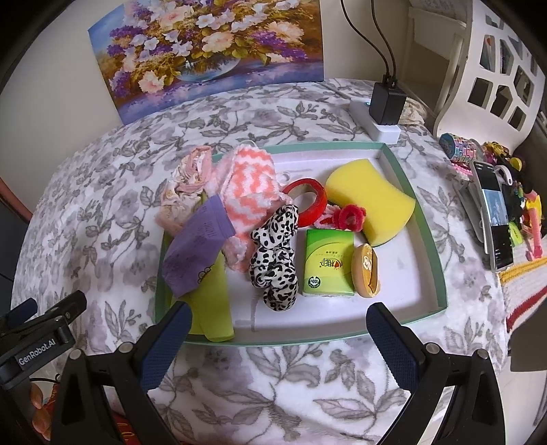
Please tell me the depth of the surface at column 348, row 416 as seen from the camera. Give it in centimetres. ~14.0 centimetres
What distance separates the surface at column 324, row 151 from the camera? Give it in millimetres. ~261 millimetres
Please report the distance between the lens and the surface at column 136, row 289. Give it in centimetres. ~21.7 centimetres
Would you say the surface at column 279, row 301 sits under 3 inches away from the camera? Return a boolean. False
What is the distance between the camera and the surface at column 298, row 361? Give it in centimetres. ~17.2 centimetres
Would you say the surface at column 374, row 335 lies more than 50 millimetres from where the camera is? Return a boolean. True
